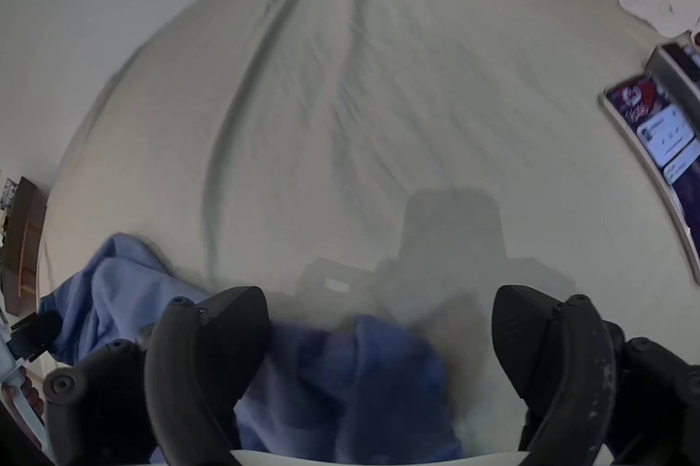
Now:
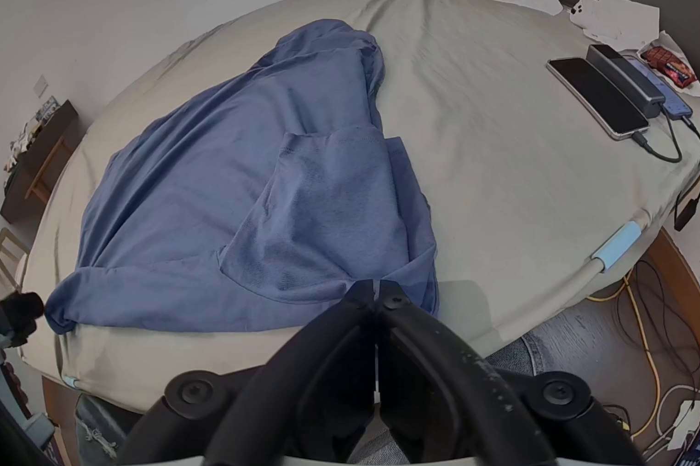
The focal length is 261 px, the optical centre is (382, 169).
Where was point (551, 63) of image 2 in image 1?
[608, 97]
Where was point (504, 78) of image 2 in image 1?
[532, 168]
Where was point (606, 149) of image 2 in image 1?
[684, 319]
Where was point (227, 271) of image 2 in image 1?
out of view
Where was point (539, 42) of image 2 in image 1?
[567, 35]
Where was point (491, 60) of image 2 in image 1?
[496, 105]
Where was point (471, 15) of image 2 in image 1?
out of view
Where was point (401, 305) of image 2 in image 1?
on the gripper
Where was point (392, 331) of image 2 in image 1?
on the gripper
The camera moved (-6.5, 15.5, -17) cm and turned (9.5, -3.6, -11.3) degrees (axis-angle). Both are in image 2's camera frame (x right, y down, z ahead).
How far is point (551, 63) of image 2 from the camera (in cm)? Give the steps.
In image 1: (608, 97)
Lens distortion: too large to triangulate
Estimated depth ≈ 29.7 cm
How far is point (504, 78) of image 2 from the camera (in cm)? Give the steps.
In image 1: (532, 168)
Lens distortion: too large to triangulate
Estimated depth ≈ 29.8 cm
